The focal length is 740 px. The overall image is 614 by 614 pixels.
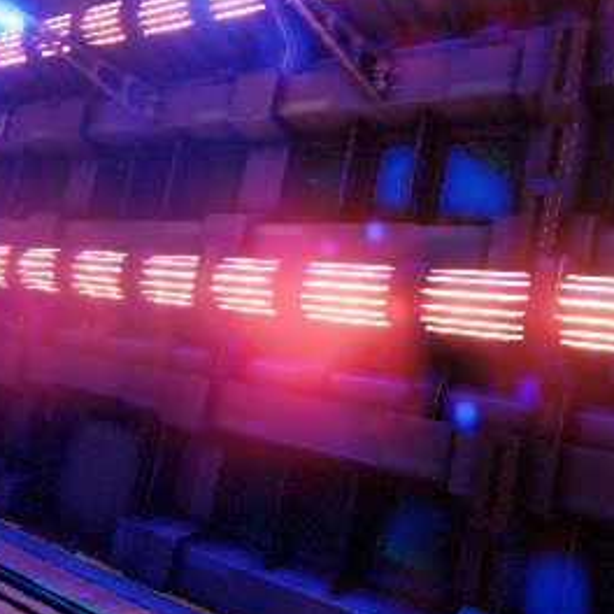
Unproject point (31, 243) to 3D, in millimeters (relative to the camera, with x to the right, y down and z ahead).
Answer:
(-4824, -1153, 14275)

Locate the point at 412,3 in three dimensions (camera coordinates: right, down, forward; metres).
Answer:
(1.51, -4.20, 10.21)

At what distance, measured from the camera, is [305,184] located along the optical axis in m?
11.7

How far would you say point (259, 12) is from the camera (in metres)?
11.9

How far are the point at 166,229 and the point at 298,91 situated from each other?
3.18 meters

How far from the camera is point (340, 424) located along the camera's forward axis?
9.39 metres

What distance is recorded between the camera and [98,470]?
43.5ft

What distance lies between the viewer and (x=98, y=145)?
15.0 meters

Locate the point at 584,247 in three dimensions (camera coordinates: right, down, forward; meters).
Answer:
(2.98, -0.63, 7.58)

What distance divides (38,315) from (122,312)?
2117mm

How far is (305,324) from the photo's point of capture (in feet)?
32.0

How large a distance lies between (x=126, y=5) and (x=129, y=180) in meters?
3.03

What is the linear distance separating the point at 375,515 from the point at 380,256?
3.30m

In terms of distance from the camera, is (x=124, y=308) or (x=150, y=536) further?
(x=124, y=308)

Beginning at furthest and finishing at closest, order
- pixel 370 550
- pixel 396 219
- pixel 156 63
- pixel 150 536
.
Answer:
pixel 156 63 → pixel 150 536 → pixel 396 219 → pixel 370 550

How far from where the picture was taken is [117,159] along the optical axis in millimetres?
14959

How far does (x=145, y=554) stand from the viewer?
11.0 m

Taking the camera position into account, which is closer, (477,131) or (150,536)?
(477,131)

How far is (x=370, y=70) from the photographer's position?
10.4 metres

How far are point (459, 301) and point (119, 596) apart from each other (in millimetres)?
6041

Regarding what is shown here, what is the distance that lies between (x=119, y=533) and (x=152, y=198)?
5907 mm

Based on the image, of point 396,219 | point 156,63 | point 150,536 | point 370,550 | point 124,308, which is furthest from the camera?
point 156,63

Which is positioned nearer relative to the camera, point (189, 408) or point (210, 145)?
point (189, 408)
